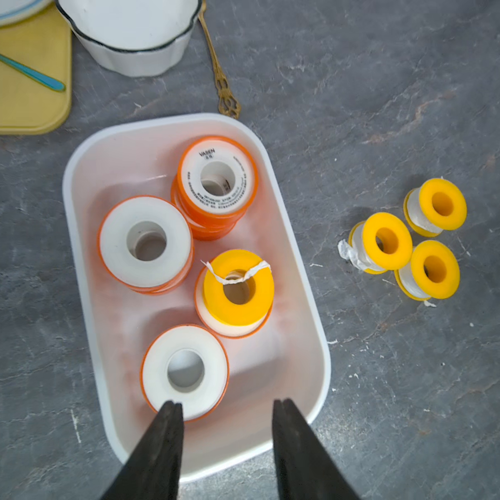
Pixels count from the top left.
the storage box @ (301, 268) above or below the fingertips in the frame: Above
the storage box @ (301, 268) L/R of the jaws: Right
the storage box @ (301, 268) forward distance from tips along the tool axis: 13.1 centimetres
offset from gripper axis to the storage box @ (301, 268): Right: 5.9 centimetres; down: 2.3 centimetres
